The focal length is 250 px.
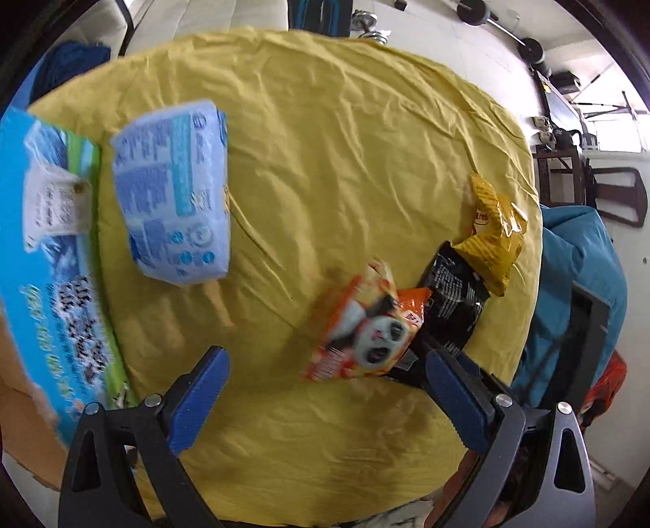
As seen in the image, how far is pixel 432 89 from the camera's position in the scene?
154 millimetres

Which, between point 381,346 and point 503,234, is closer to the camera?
point 381,346

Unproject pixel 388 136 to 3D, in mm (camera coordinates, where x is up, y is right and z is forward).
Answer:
(98, 44, 152)

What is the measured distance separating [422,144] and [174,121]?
16.3 centimetres

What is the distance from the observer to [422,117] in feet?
0.51

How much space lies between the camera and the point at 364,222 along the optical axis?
0.537ft

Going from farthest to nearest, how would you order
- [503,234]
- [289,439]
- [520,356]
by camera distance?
[520,356]
[289,439]
[503,234]

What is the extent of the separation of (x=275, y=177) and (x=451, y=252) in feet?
0.47

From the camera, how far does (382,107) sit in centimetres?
14.6

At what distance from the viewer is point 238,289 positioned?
0.15 metres

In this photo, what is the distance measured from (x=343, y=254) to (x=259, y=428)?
16.4cm

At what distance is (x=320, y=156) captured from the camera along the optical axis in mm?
146

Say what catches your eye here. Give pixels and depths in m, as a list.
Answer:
- yellow-covered desk [345,142]: 0.147 m

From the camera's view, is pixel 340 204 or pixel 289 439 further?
pixel 289 439

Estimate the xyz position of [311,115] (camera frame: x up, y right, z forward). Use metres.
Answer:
(0.103, -0.009, 0.137)

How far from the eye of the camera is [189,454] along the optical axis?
0.17 meters

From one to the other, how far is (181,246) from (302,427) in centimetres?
17.8

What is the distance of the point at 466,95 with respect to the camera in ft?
0.55
